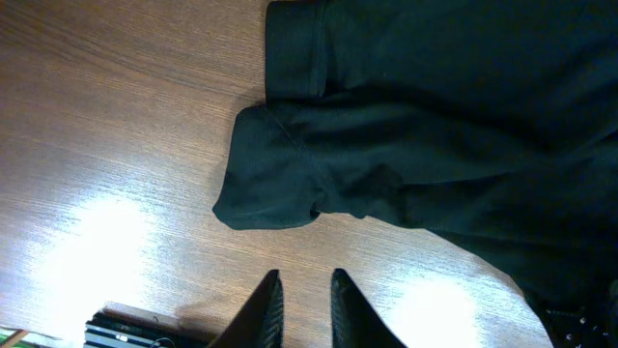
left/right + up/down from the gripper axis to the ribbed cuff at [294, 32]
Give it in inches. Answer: left 0.6 in, up 2.5 in
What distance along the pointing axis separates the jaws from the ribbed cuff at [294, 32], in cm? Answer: around 27.2 cm
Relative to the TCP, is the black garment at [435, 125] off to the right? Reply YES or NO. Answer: YES
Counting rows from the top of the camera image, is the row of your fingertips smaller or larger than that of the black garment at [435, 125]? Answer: larger
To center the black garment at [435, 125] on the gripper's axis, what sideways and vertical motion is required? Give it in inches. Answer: right 5.0 in, down 0.9 in
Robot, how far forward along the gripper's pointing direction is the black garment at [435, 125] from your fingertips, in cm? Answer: around 23.5 cm
